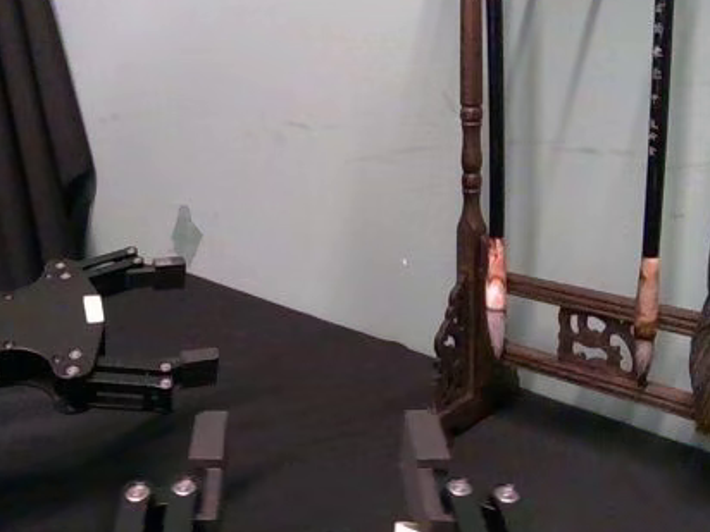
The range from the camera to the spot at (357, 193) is 578 millimetres.
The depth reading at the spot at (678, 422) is 438 millimetres.
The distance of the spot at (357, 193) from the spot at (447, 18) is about 165 millimetres.
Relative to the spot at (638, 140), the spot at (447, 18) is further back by 68 millimetres.
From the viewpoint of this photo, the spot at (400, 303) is 574 millimetres away.
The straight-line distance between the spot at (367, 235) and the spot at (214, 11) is 278 millimetres.
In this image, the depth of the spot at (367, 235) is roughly 582 millimetres.
